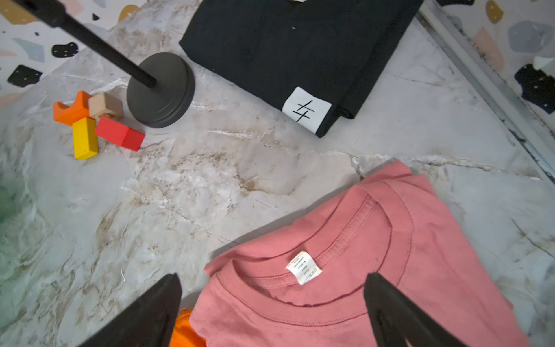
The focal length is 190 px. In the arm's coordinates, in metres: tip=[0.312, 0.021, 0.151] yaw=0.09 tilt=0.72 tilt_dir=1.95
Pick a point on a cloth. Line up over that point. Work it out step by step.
Cloth: at (386, 228)
Where the gripper would land: (300, 248)
Gap right in the image ≈ 0.085 m
Gap up in the image ≈ 0.020 m
Image right, in the arm's axes = (cos(yaw), sin(yaw)) = (cos(0.09), sin(0.09)) = (0.996, 0.090)
Image up, in the arm's axes = (-sin(yaw), cos(yaw)) = (-0.090, 0.996)
Move = gap right × image right + gap up × image up = 0.085 × (0.996, 0.090) + 0.020 × (-0.090, 0.996) = (0.083, 0.028) m
New position = tip + move = (0.312, 0.021) + (0.083, 0.028) = (0.395, 0.049) m
Length of the move = √(0.083² + 0.028²) = 0.088 m
Lined up to begin with (within 0.02 m)? 0.088 ≥ 0.02, so no
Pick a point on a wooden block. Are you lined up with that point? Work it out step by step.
Wooden block: at (85, 141)
Where the gripper would land: (300, 248)
Gap right in the image ≈ -0.334 m
Gap up in the image ≈ 0.138 m
Image right, in the arm's axes = (cos(yaw), sin(yaw)) = (cos(0.09), sin(0.09)) = (0.996, 0.090)
Image up, in the arm's axes = (-sin(yaw), cos(yaw)) = (-0.090, 0.996)
Move = gap right × image right + gap up × image up = -0.334 × (0.996, 0.090) + 0.138 × (-0.090, 0.996) = (-0.345, 0.107) m
New position = tip + move = (0.312, 0.021) + (-0.345, 0.107) = (-0.033, 0.128) m
Length of the move = √((-0.345)² + 0.107²) = 0.361 m
Lined up (within 0.02 m)? 0.361 ≥ 0.02, so no
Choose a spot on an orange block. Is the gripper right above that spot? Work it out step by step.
Orange block: at (68, 114)
Where the gripper would land: (300, 248)
Gap right in the image ≈ -0.359 m
Gap up in the image ≈ 0.175 m
Image right, in the arm's axes = (cos(yaw), sin(yaw)) = (cos(0.09), sin(0.09)) = (0.996, 0.090)
Image up, in the arm's axes = (-sin(yaw), cos(yaw)) = (-0.090, 0.996)
Move = gap right × image right + gap up × image up = -0.359 × (0.996, 0.090) + 0.175 × (-0.090, 0.996) = (-0.373, 0.142) m
New position = tip + move = (0.312, 0.021) + (-0.373, 0.142) = (-0.061, 0.163) m
Length of the move = √((-0.373)² + 0.142²) = 0.399 m
Lined up (within 0.02 m)? 0.399 ≥ 0.02, so no
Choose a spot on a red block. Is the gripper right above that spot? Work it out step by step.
Red block: at (118, 134)
Where the gripper would land: (300, 248)
Gap right in the image ≈ -0.253 m
Gap up in the image ≈ 0.136 m
Image right, in the arm's axes = (cos(yaw), sin(yaw)) = (cos(0.09), sin(0.09)) = (0.996, 0.090)
Image up, in the arm's axes = (-sin(yaw), cos(yaw)) = (-0.090, 0.996)
Move = gap right × image right + gap up × image up = -0.253 × (0.996, 0.090) + 0.136 × (-0.090, 0.996) = (-0.264, 0.113) m
New position = tip + move = (0.312, 0.021) + (-0.264, 0.113) = (0.048, 0.134) m
Length of the move = √((-0.264)² + 0.113²) = 0.287 m
Lined up (within 0.02 m)? 0.287 ≥ 0.02, so no
